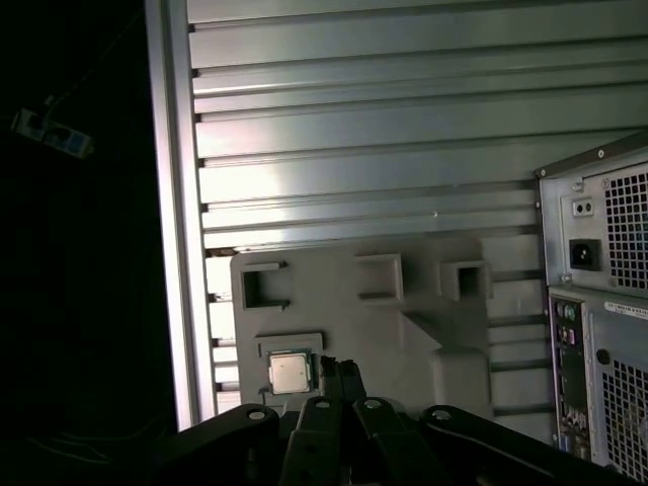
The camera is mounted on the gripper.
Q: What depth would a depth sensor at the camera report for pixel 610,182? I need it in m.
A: 0.277 m
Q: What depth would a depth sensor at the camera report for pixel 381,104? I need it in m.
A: 0.351 m
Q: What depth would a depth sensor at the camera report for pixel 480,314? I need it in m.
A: 0.347 m
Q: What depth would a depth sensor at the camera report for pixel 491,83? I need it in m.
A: 0.348 m
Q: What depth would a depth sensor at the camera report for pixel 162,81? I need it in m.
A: 0.351 m
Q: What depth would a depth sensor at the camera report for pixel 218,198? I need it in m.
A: 0.354 m
